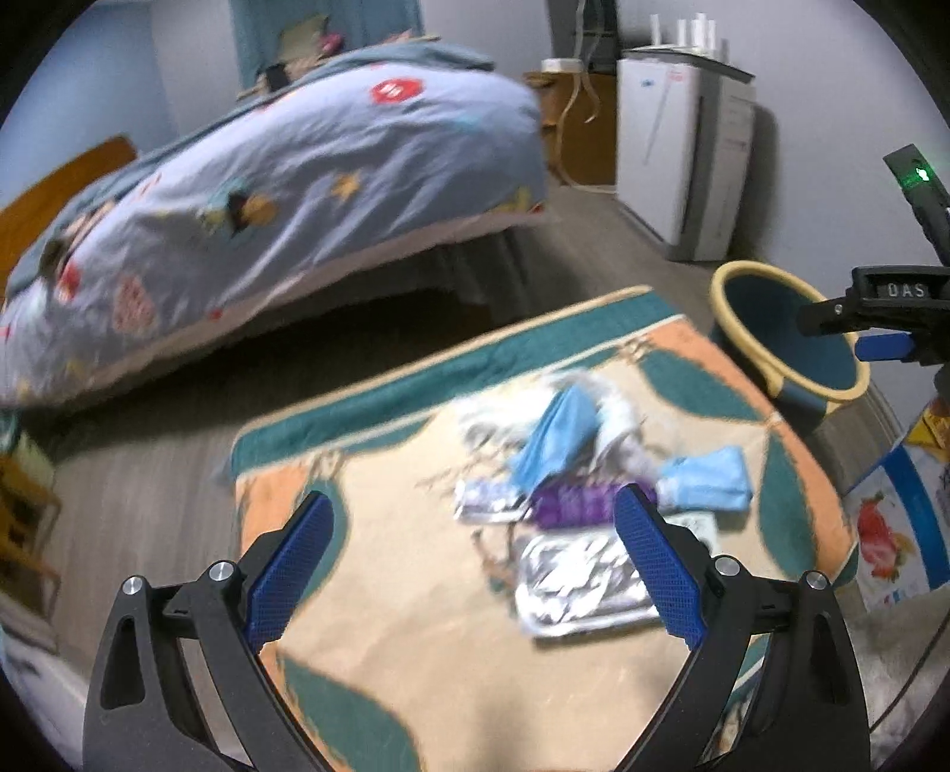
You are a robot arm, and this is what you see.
1. in the picture, is the white appliance located at (x=687, y=111) down or up relative to the blue face mask located at (x=565, y=427)?
Up.
2. Is the blue face mask located at (x=565, y=427) over 7 cm across? Answer yes or no.
No.
3. quick one: does the blue face mask located at (x=565, y=427) move right or left to get to the round trash bin located at (x=773, y=363)?
Right.
4. in terms of distance from the camera, is the blue face mask located at (x=565, y=427) farther or closer than the white appliance located at (x=687, y=111)?
Closer.
5. What depth direction, closer to the camera or farther from it, takes the white appliance located at (x=687, y=111) to the round trash bin located at (x=773, y=363)?
Closer.
